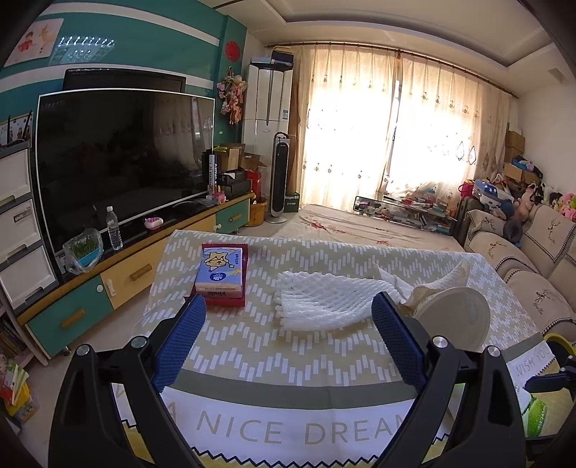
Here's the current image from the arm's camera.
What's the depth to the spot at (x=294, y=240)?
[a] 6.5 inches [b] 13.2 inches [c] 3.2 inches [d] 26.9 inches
b

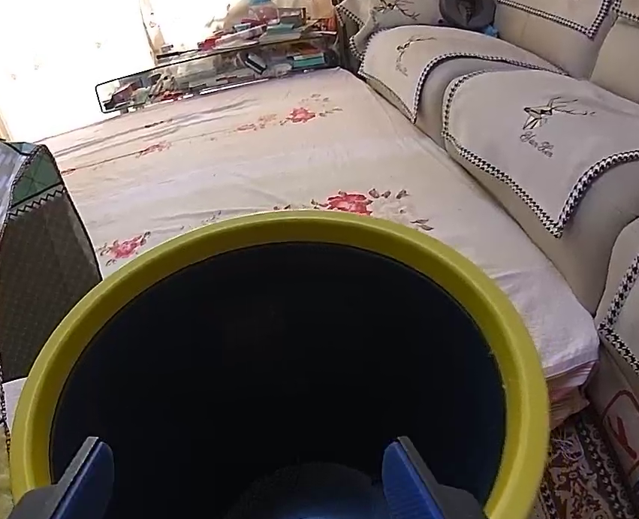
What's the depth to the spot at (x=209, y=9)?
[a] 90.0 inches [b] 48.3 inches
a

